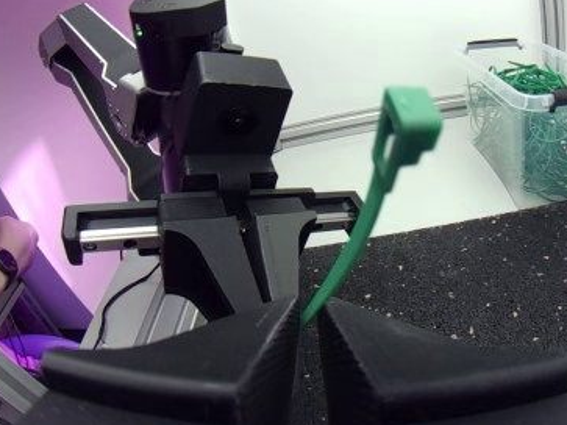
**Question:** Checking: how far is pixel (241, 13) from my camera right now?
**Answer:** 644mm

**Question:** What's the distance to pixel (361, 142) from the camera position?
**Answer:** 692mm

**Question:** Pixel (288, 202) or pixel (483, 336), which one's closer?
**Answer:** pixel (288, 202)

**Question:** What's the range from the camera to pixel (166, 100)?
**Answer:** 219mm

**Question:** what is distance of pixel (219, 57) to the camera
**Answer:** 147mm

